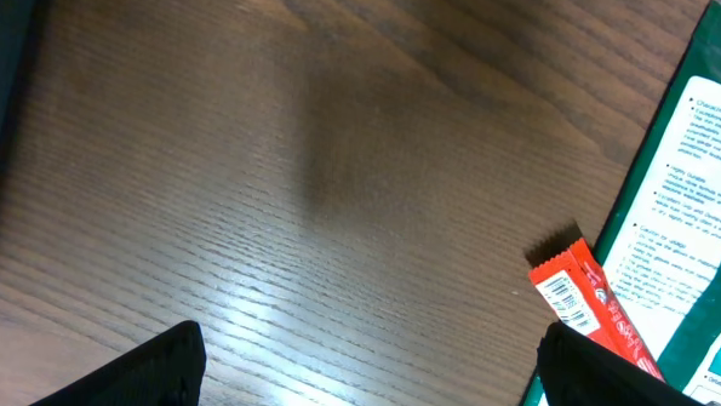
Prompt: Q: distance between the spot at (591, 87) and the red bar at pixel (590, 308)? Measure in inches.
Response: 4.3

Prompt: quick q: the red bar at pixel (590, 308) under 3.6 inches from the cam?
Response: No.

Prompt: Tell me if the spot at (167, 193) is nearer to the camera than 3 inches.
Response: No.

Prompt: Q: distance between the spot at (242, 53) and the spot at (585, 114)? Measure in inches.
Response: 6.8

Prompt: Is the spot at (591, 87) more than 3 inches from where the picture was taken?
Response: Yes.

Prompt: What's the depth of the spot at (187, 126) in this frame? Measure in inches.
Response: 7.5

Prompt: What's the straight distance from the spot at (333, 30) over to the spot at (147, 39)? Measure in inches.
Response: 3.4

